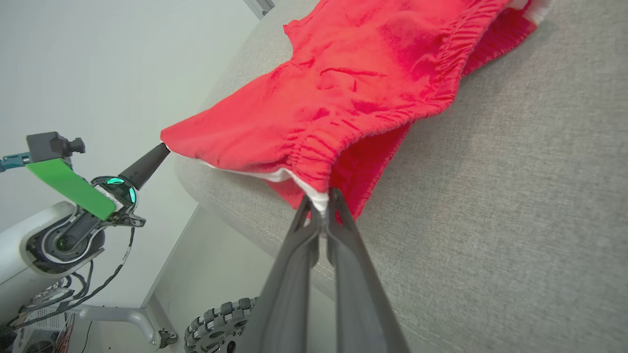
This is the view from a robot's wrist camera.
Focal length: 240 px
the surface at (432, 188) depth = 6.0 in
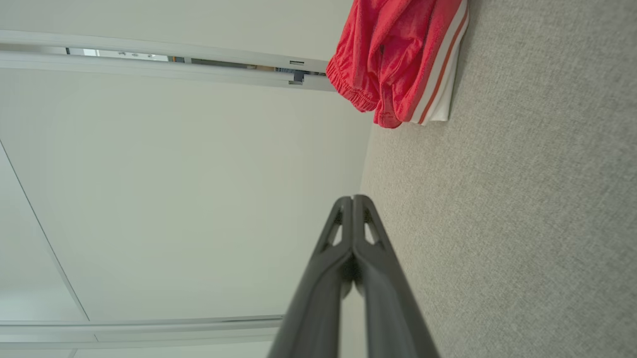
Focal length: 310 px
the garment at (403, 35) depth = 8.9 in
